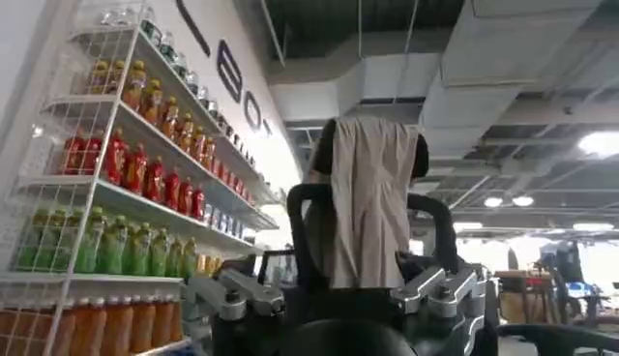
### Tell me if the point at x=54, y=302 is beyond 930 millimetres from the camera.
No.

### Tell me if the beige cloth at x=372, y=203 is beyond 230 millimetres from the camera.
Yes.

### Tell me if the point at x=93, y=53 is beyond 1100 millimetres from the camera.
No.

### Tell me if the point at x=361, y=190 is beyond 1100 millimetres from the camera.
No.

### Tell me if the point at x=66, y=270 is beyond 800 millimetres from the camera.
No.

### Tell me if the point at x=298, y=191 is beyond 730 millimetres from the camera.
No.

